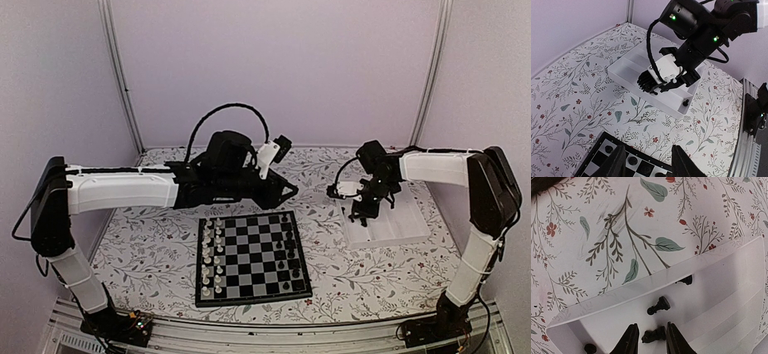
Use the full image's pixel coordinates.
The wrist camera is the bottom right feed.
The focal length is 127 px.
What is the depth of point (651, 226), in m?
0.120
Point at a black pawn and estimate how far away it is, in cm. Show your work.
Location: (658, 306)
Edges: (646, 312), (667, 301)
Size in the image = √((667 - 646)² + (312 - 301)²) = 24 px
True size ≈ 2.5 cm
Depth = focal length × true size / size in the image = 127 × 2.5 / 24 = 13.2 cm
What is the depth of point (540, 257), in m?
0.098
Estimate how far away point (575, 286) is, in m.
0.112
